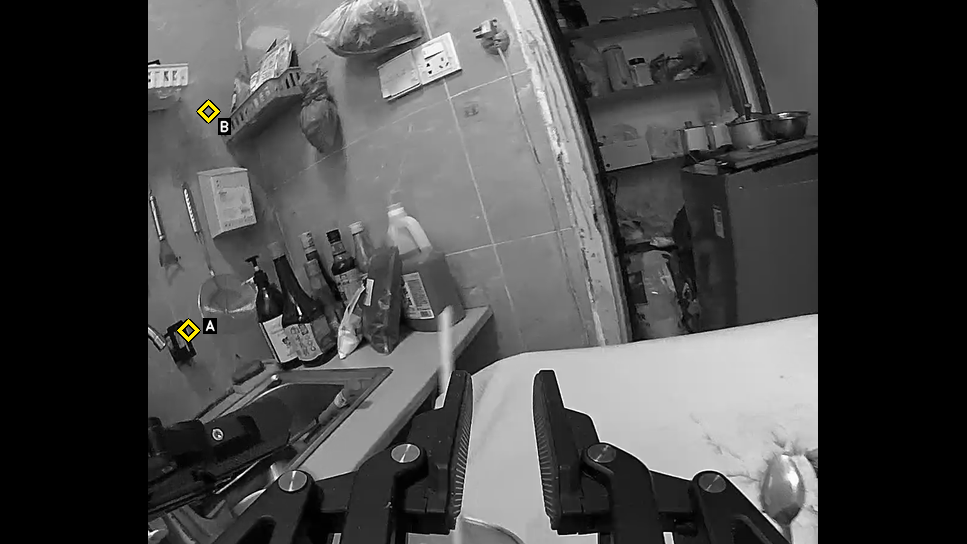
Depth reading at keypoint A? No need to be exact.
60 centimeters
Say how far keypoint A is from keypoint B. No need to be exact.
55 centimeters
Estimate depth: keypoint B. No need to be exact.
69 centimeters
